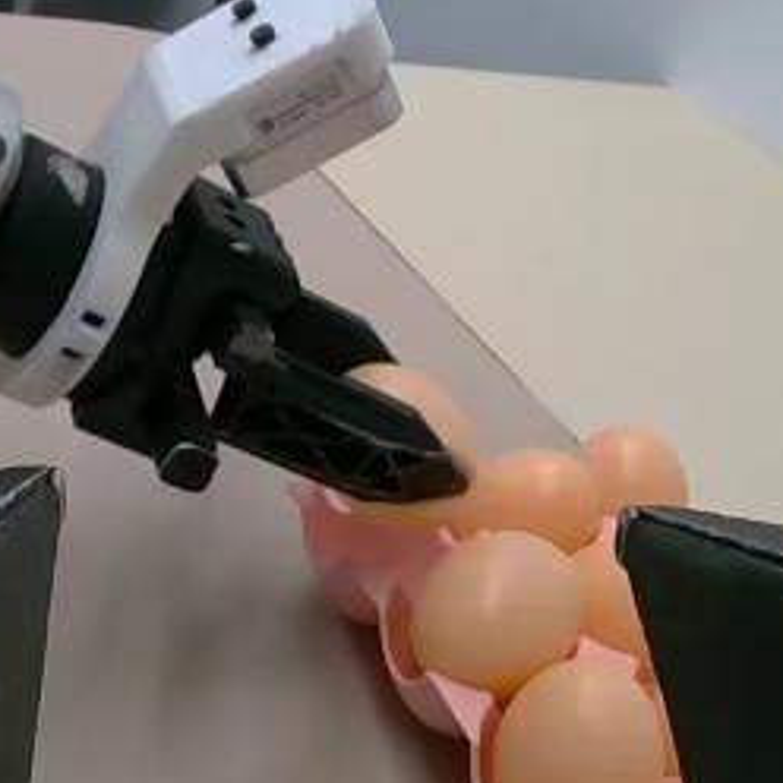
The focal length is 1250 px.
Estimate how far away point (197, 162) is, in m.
0.254
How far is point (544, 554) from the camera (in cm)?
31.1
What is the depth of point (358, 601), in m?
0.338
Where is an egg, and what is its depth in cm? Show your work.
Location: (497, 620)
Opposite edges: (426, 583), (577, 639)
Size in pixels = sqrt((577 - 426)^2 + (639 - 583)^2) = 161 px
Physical size ≈ 3.9 cm
Distance = focal length * physical size / size in pixels = 1250 * 3.9 / 161 = 30.3 cm
